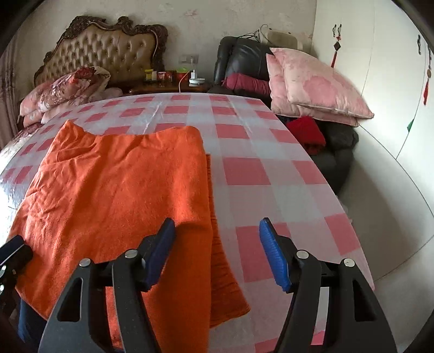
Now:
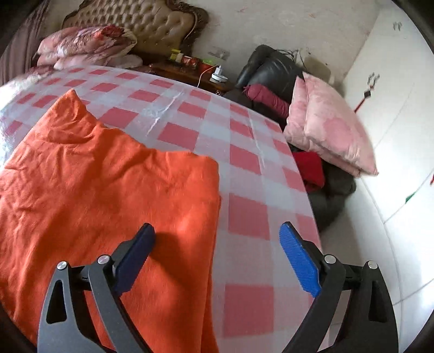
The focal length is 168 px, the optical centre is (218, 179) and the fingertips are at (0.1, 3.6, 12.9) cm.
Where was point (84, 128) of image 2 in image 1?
[86, 142]
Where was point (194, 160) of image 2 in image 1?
[178, 130]
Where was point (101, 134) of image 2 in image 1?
[102, 139]
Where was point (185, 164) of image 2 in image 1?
[172, 135]
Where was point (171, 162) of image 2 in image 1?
[161, 137]
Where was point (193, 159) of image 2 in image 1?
[178, 130]
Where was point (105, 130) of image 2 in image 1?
[104, 136]
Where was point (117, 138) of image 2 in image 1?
[115, 137]
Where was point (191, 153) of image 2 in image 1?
[176, 127]
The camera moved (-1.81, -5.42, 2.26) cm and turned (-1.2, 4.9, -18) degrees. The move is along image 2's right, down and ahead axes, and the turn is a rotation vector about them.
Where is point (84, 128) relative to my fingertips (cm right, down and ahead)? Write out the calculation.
In image 1: (86, 142)
Lens distortion: too large to triangulate
Estimated depth ~ 14.0 cm
Right of the camera ~ -15.4 cm
Down from the camera ~ -5.9 cm
From the fingertips = (right, down, depth) - fingertips = (-15.4, -5.9, 14.0) - (0.1, 3.6, 12.9) = (-15.5, -9.5, 1.1) cm
If I closed now, would that point be between the fingertips? no
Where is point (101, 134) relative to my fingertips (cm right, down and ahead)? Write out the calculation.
In image 1: (102, 139)
Lens distortion: too large to triangulate
Estimated depth ~ 14.1 cm
Right of the camera ~ -12.3 cm
Down from the camera ~ -4.9 cm
From the fingertips = (right, down, depth) - fingertips = (-12.3, -4.9, 14.1) - (0.1, 3.6, 12.9) = (-12.4, -8.5, 1.2) cm
If I closed now, would that point be between the fingertips? no
